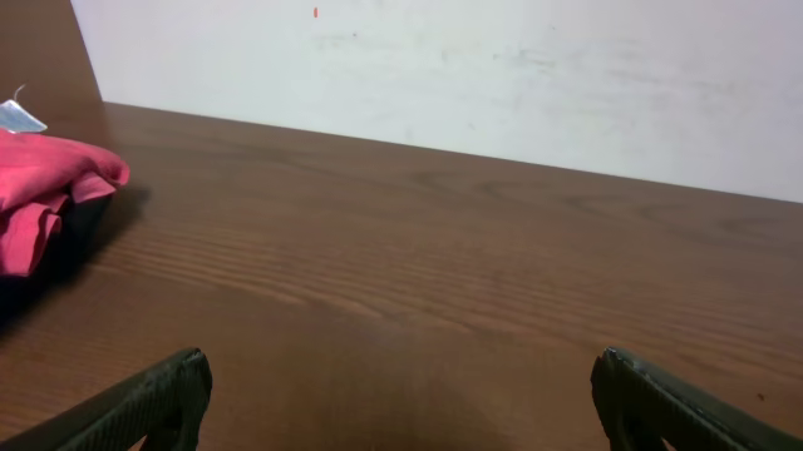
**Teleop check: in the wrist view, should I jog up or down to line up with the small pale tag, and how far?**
0.001 metres up.

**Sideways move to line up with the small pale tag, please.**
0.331 metres left.

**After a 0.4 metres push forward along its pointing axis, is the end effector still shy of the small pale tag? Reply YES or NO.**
NO.

